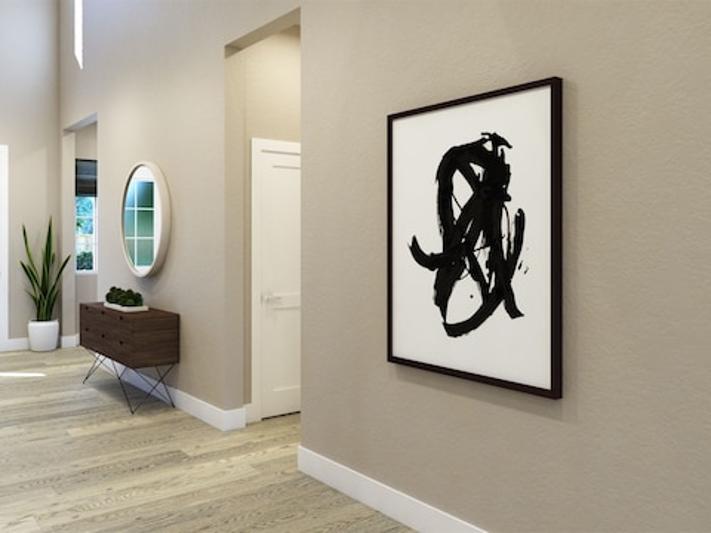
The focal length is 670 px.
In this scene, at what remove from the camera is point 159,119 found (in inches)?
184

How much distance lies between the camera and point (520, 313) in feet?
7.47

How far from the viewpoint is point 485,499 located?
8.00ft

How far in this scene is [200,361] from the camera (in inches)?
167

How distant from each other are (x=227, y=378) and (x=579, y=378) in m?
2.40

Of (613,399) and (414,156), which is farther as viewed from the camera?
(414,156)

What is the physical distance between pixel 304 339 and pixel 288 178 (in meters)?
1.37

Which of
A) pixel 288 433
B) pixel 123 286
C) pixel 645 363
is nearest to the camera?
pixel 645 363

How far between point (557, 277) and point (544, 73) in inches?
26.3

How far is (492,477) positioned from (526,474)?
15cm

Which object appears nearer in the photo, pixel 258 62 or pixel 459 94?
pixel 459 94

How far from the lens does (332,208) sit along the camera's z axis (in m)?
3.13

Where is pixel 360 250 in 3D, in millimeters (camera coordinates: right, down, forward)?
(21, -68, 2965)

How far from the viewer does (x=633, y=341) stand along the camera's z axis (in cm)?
200

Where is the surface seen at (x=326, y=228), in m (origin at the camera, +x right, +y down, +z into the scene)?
(-0.14, -0.18, 3.16)

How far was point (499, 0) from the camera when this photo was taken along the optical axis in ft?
7.74

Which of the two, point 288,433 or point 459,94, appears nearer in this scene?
point 459,94

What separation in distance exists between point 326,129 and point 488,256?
1146 mm

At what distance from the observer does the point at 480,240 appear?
2399 millimetres

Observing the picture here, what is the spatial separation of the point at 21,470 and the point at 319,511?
1.56m

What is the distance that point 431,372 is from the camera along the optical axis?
2623 millimetres

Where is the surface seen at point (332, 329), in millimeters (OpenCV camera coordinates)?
(-108, 293, 3147)

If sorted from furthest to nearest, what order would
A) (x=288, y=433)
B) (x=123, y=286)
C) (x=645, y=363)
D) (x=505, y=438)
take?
(x=123, y=286)
(x=288, y=433)
(x=505, y=438)
(x=645, y=363)
